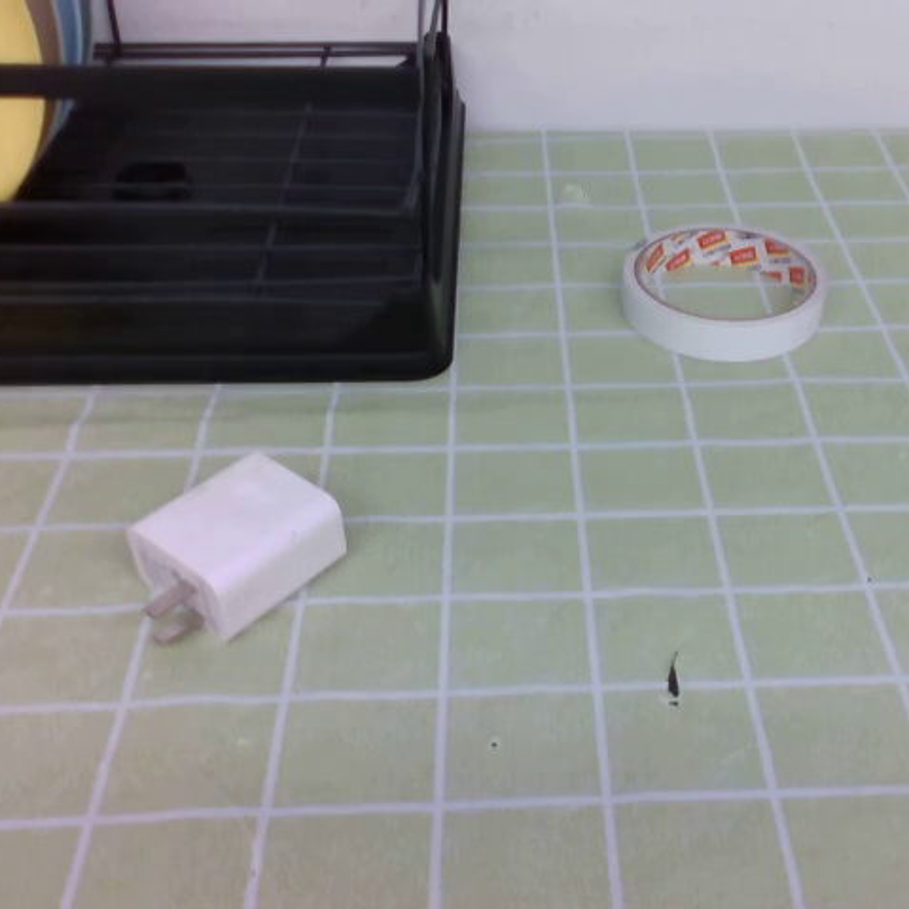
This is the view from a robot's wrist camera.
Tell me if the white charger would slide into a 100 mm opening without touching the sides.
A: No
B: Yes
B
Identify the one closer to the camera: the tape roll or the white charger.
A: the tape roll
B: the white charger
B
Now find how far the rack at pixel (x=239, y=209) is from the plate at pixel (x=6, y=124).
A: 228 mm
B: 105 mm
B
